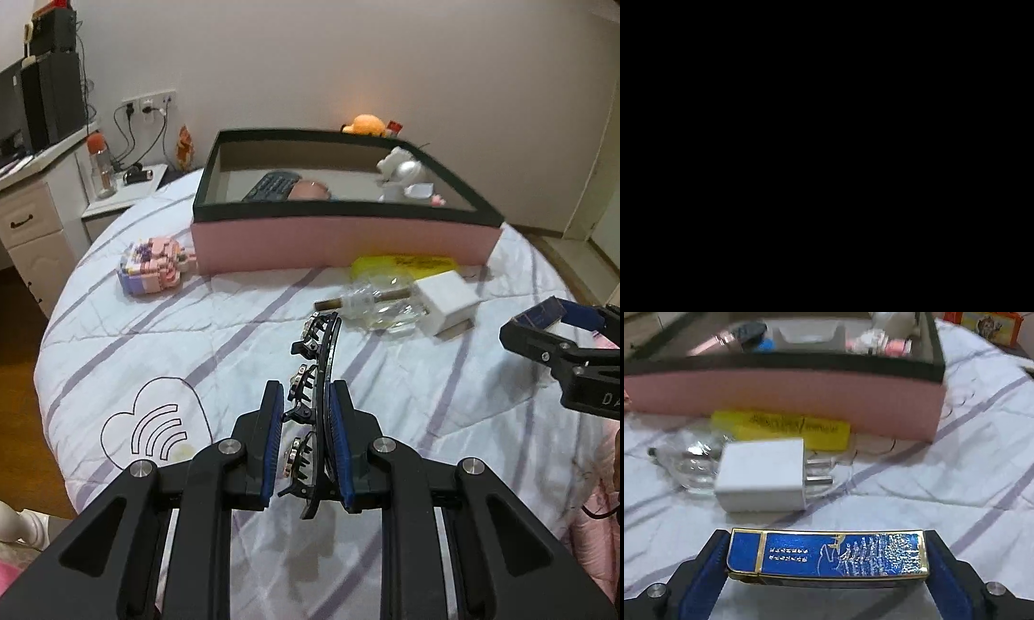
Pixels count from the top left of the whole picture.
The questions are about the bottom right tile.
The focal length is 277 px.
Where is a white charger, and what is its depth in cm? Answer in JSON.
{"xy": [762, 480], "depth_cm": 13.7}
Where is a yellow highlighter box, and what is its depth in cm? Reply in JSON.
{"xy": [785, 426], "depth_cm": 17.7}
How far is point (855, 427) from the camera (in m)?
0.180
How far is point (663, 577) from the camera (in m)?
0.120
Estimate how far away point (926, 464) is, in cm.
15.8
